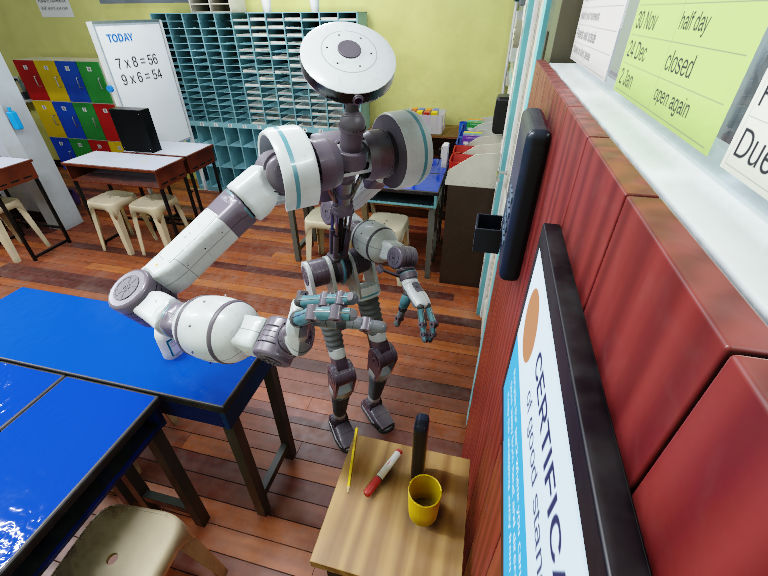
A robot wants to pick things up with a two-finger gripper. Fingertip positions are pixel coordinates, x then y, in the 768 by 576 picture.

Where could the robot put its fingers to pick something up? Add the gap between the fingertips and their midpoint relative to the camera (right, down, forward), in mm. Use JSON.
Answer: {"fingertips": [[401, 507], [445, 514]], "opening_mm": 90, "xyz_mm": [82, 460, 807]}

